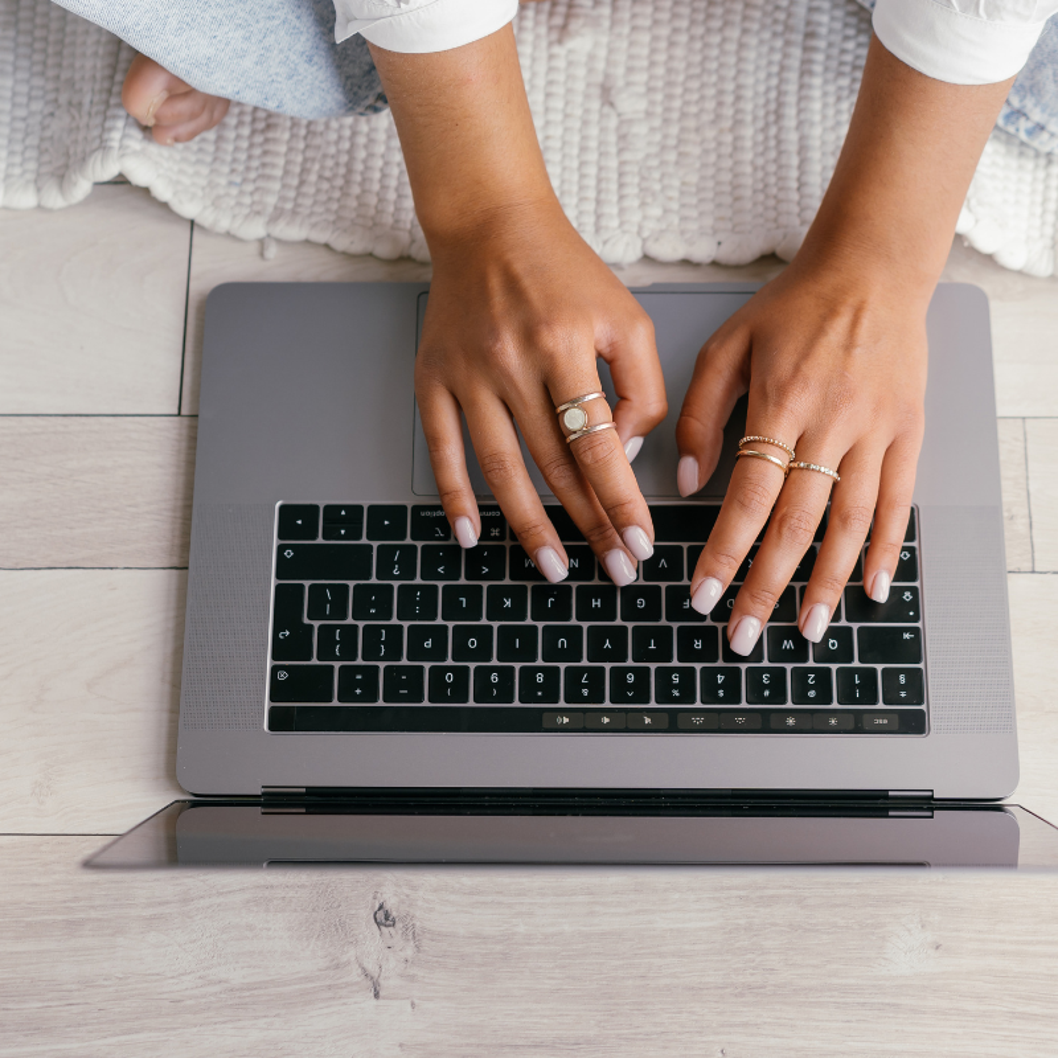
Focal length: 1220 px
Question: Checking: how far is the silver laptop near 534,653 from my camera right now?
Answer: 0.518 metres.

Question: Depth estimate for the laptop keyboard, please.
Answer: 0.518 metres.

Question: Q: distance between the silver laptop near 534,653 and the black key near 323,562?
Answer: 0.100 metres.

Question: What distance separates the spot at pixel 36,352 from the camera?
Answer: 0.576 metres.

Question: In this picture, how far from the camera is the black key near 323,562?
Answer: 0.528 metres.

